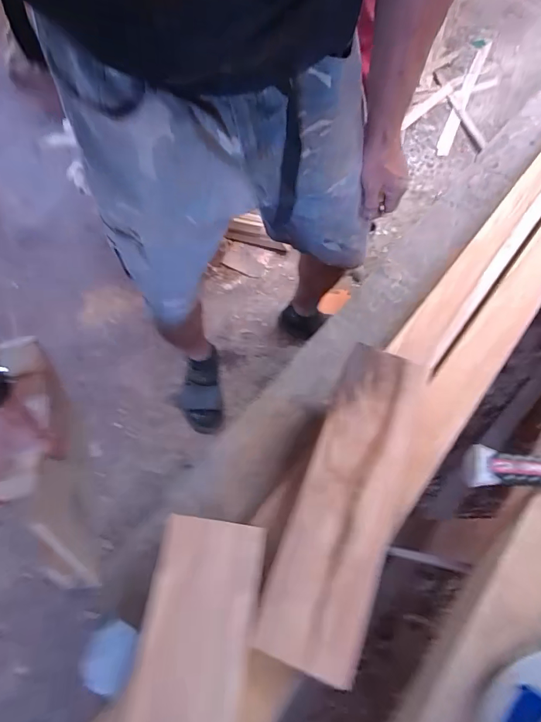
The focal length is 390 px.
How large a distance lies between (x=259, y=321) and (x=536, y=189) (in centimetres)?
73.3

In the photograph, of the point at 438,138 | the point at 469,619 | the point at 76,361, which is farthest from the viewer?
the point at 438,138

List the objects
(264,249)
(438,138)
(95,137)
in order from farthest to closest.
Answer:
(438,138)
(264,249)
(95,137)

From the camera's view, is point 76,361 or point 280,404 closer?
point 280,404

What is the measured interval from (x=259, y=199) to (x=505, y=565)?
510mm

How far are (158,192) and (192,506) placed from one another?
1.468ft

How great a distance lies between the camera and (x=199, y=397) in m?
1.063

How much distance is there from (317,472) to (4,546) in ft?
2.964

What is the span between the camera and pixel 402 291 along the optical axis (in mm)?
765

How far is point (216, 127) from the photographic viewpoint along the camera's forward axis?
0.455 meters

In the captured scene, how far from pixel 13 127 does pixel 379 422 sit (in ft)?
5.895

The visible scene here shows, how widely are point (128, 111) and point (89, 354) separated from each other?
34.30 inches

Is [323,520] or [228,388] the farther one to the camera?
[228,388]

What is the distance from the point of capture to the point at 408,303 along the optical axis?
2.468ft

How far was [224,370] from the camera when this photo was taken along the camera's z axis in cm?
112.2

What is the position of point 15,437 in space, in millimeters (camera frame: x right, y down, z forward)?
(-305, 91, 464)

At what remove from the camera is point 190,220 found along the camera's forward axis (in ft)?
1.646

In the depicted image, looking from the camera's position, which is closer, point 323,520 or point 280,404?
point 323,520

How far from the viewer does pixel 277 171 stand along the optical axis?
509 mm

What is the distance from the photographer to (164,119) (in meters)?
0.411

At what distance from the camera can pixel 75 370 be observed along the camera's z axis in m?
1.129

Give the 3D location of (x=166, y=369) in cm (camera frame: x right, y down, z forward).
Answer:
(-30.6, 2.5, 114.6)

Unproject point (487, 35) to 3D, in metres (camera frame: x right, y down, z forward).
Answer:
(0.966, -1.448, 1.731)
